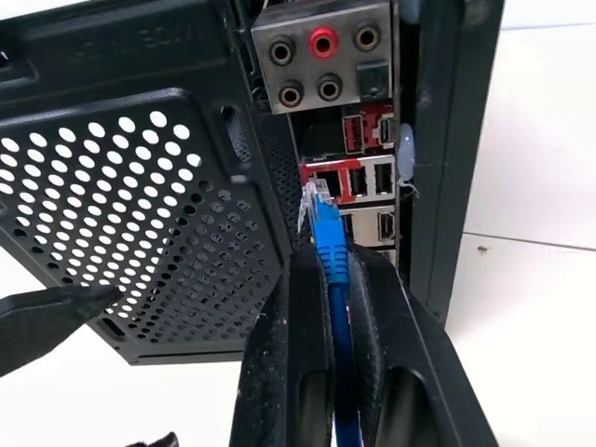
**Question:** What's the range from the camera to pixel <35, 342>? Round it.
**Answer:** Somewhere near 14 cm.

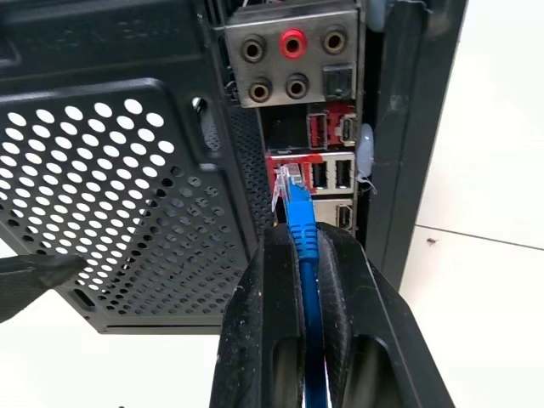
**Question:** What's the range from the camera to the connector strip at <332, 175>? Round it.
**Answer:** Somewhere near 13 cm.

